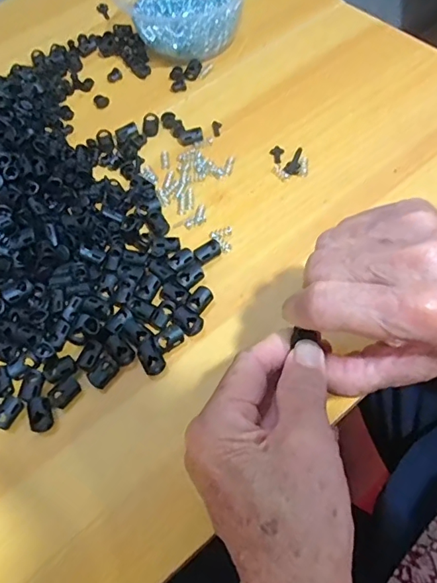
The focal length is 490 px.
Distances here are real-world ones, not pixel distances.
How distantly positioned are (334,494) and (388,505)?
174mm

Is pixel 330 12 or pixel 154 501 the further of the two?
pixel 330 12

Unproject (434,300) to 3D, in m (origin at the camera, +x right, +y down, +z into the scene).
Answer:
(0.087, 0.003, 0.196)

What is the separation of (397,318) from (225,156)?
249 mm

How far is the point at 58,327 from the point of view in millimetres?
336

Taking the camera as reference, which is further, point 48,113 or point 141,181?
point 48,113

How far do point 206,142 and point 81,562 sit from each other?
0.317m

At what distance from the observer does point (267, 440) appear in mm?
217

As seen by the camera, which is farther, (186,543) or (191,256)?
(191,256)

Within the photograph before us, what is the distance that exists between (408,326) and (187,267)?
0.184m

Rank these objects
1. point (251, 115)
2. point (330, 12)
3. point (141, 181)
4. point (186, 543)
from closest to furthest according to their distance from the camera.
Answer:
point (186, 543) < point (141, 181) < point (251, 115) < point (330, 12)

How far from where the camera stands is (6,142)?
399mm

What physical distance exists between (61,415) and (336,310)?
201mm

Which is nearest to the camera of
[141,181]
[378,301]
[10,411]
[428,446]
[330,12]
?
[378,301]

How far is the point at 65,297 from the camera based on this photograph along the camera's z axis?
13.68 inches

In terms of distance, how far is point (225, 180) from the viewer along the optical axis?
15.66 inches

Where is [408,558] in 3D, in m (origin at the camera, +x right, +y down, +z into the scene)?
(0.116, 0.163, 0.305)

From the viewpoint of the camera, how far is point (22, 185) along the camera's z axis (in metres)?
0.383

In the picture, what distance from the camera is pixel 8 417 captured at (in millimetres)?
311

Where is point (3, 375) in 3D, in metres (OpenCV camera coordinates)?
(-0.139, 0.054, 0.322)

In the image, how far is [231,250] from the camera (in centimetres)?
36.3

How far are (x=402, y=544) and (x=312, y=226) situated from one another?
8.85 inches

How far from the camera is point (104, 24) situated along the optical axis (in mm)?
517
